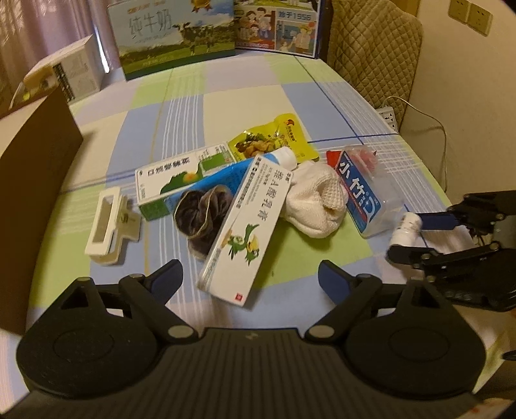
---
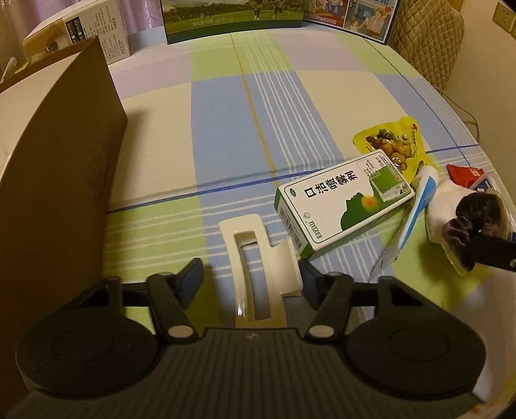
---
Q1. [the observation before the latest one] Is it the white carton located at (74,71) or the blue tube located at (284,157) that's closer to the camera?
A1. blue tube

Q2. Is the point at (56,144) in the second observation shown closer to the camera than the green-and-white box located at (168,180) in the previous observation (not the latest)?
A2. Yes

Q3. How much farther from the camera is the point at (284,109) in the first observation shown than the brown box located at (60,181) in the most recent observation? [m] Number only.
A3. 0.241

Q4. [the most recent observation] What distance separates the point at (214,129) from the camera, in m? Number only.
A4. 0.241

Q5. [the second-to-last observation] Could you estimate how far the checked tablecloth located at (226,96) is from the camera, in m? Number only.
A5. 0.388

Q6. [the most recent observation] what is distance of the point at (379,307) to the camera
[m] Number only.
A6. 0.068

